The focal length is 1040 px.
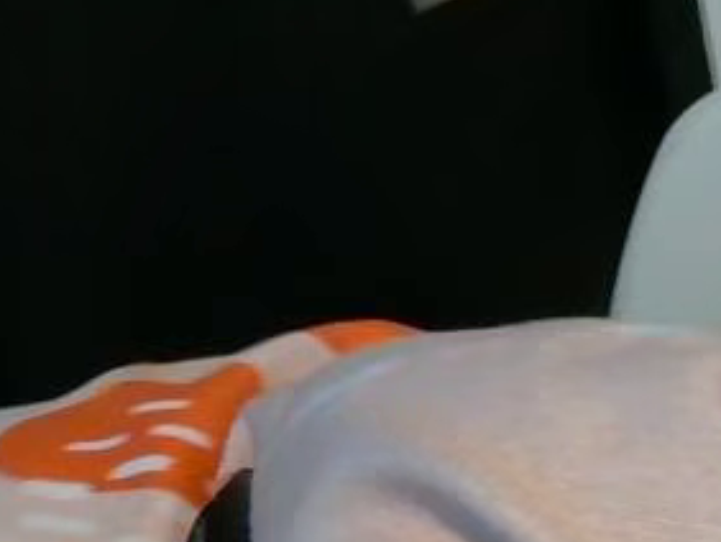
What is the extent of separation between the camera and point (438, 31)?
961mm

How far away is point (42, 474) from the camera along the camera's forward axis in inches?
4.51

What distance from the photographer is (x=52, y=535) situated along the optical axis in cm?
10.1

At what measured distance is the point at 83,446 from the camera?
4.73 inches

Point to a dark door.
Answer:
[113,75]

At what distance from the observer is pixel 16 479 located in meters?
0.114

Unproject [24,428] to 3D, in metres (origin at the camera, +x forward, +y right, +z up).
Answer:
(0.130, -0.044, -0.020)

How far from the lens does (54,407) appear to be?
5.51 inches

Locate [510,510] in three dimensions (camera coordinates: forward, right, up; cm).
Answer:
(6.3, 0.9, -1.4)

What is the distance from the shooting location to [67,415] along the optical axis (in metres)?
0.134

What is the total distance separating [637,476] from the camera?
65 millimetres
